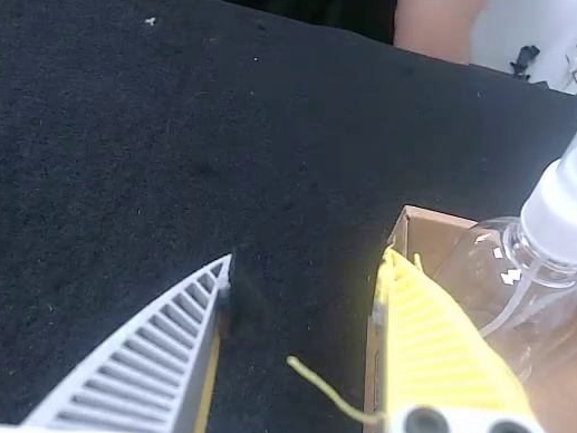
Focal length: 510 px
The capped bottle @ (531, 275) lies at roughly 6.0 inches from the camera.
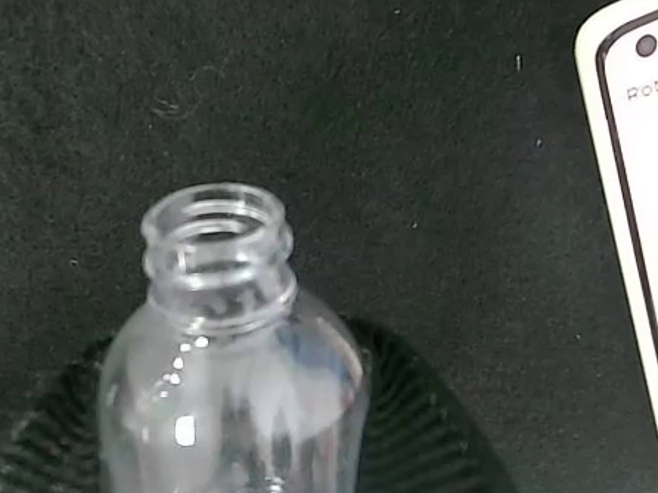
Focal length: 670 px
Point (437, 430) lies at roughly 3.9 inches from the camera.
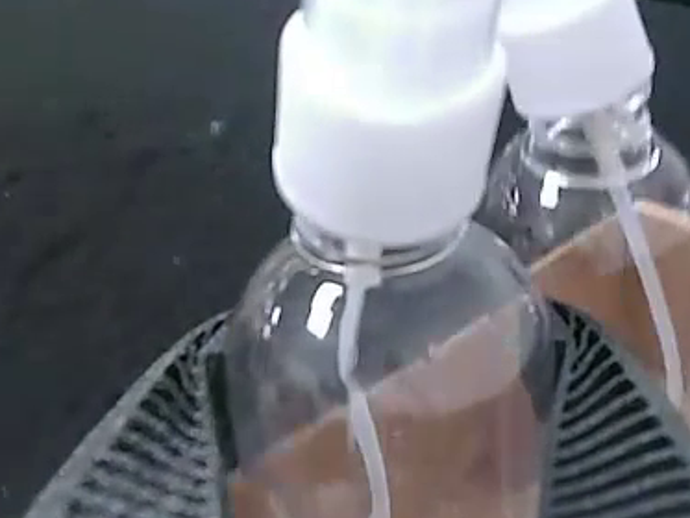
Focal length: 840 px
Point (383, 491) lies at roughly 4.5 inches from the camera.
